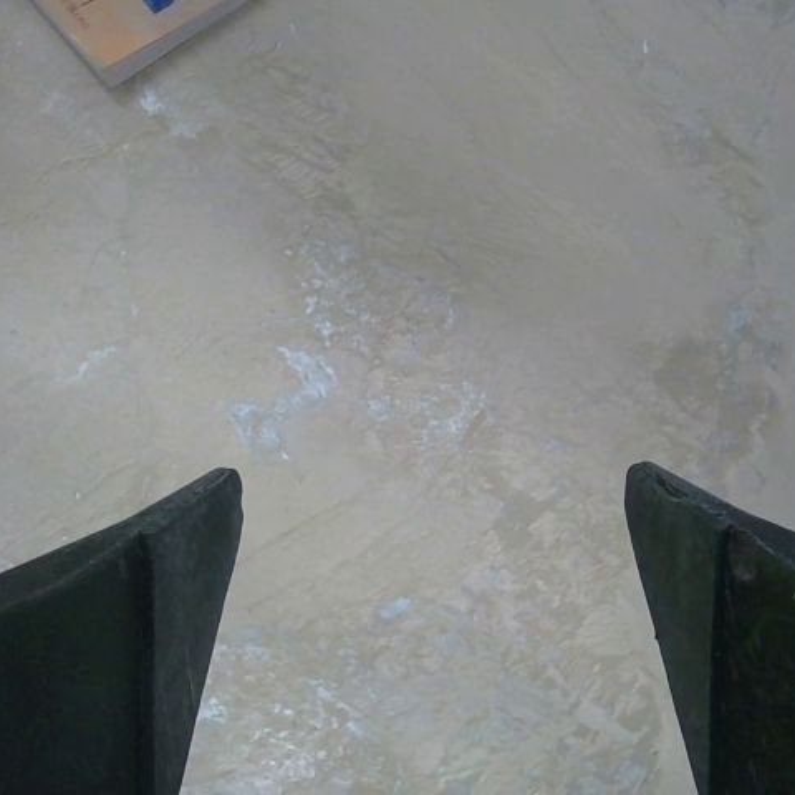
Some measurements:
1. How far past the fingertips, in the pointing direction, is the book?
9.7 inches.
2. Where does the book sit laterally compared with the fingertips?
5.8 inches left.
